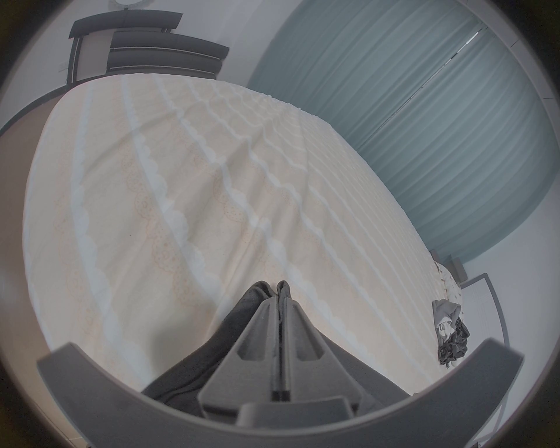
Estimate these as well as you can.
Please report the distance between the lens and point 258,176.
Approximately 206 mm.

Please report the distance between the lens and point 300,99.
Approximately 1376 mm.

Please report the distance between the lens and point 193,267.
Approximately 107 mm.

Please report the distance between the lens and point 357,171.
Approximately 586 mm.

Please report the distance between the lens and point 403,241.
Approximately 483 mm.

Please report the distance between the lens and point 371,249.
Approximately 284 mm.

